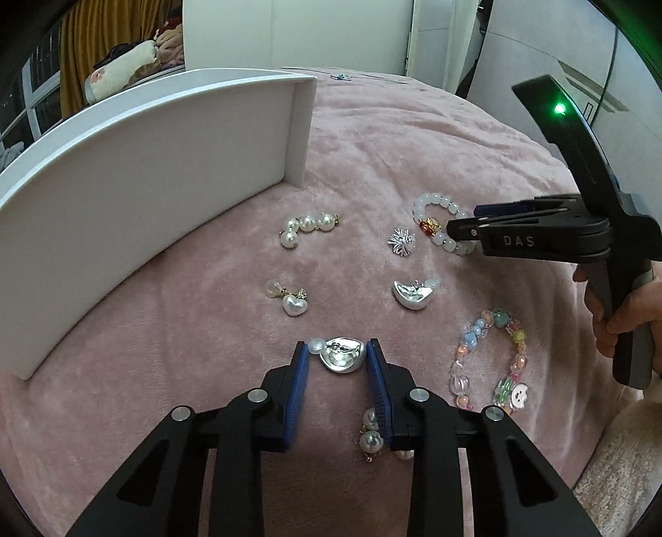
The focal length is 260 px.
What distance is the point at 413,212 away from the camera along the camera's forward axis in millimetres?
199

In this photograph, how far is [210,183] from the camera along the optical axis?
0.144 m

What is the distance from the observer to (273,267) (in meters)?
0.151

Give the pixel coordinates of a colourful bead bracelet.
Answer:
(492, 364)

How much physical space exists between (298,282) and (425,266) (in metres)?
0.088

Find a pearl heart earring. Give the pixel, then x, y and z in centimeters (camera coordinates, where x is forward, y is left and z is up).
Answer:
[292,300], at (13.6, 2.2, -0.8)

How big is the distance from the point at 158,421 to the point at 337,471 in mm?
89

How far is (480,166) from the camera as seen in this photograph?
0.258m

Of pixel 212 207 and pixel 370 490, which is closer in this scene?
pixel 370 490

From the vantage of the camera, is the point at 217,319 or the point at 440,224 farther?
the point at 440,224

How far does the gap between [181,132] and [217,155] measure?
0.035 meters

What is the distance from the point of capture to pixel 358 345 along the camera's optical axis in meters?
0.127

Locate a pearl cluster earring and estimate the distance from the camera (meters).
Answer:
[308,227], 0.168 meters

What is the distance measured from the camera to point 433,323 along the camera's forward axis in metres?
0.145

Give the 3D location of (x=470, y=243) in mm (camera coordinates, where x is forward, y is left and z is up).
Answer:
(186, -112, 35)

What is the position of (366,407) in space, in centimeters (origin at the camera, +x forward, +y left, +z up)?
(11.3, -1.6, -6.0)

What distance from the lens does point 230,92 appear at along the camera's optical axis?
0.332 feet

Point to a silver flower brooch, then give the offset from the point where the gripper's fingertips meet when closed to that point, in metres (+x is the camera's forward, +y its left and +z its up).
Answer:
[401, 242], offset (0.044, -0.049, 0.065)

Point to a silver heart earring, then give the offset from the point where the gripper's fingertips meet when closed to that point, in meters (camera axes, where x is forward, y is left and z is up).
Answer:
(342,359), offset (-0.009, -0.005, -0.002)

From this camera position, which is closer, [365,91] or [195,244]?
[195,244]

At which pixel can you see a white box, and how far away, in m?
[137, 174], 0.091 m

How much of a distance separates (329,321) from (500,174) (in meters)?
0.297

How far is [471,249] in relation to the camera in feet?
0.598
